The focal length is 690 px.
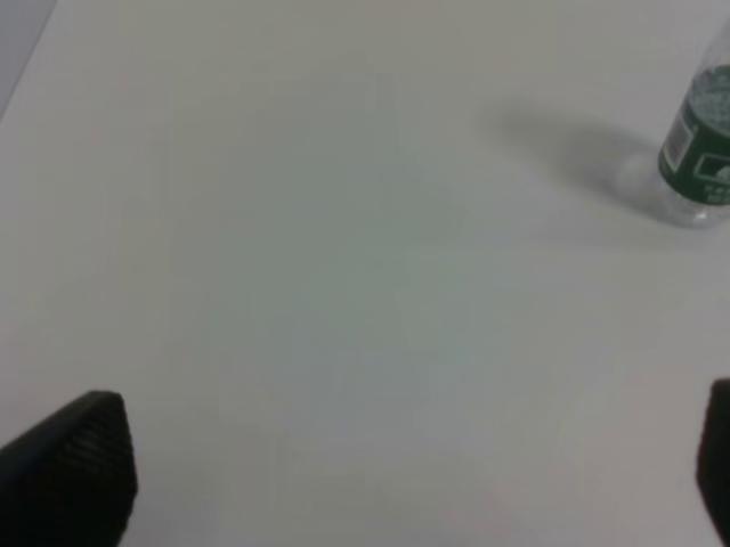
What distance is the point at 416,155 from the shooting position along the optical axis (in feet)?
1.423

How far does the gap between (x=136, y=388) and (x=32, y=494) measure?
258 millimetres

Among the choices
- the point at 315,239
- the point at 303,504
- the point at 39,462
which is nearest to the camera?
the point at 39,462

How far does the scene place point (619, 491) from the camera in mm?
311

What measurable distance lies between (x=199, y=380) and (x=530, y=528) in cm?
17.0

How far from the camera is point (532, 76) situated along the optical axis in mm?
471

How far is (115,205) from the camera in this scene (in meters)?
0.414

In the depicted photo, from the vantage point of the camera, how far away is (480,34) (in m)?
0.497

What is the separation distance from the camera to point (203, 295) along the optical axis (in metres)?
0.375

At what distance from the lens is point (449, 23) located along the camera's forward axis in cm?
50.6

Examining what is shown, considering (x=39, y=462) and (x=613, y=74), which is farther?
(x=613, y=74)

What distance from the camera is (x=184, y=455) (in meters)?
0.321

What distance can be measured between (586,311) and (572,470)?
8.9 cm

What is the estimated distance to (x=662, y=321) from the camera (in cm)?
36.4

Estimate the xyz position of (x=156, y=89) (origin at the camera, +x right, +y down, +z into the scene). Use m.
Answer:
(-0.145, -0.126, 0.471)

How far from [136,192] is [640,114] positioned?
1.052 feet

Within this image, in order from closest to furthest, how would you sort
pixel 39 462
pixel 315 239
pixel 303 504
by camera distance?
pixel 39 462, pixel 303 504, pixel 315 239

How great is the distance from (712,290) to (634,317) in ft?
0.158

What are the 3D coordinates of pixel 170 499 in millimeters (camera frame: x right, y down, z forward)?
(-89, 99, 308)

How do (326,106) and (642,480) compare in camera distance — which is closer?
(642,480)

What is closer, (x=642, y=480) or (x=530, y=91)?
(x=642, y=480)

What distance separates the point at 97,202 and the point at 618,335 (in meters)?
0.305

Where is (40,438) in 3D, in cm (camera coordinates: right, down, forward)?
(-4.8, 2.4, 10.2)
